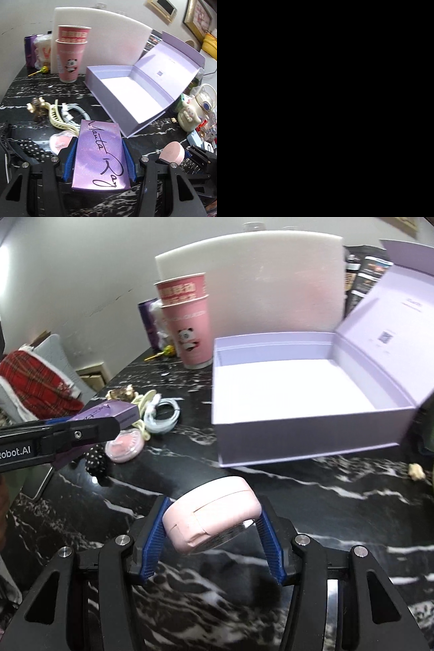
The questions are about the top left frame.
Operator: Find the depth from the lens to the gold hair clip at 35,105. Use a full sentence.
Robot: The gold hair clip at 35,105 has a depth from the camera of 0.169 meters.
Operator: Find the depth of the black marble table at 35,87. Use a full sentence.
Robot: The black marble table at 35,87 has a depth from the camera of 0.250 meters.
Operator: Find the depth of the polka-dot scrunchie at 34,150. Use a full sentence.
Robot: The polka-dot scrunchie at 34,150 has a depth from the camera of 0.143 meters.
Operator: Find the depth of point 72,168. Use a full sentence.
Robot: Point 72,168 has a depth from the camera of 0.077 meters.
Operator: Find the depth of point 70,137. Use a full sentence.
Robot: Point 70,137 has a depth from the camera of 0.178 meters.
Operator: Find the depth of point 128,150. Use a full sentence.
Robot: Point 128,150 has a depth from the camera of 0.093 meters.
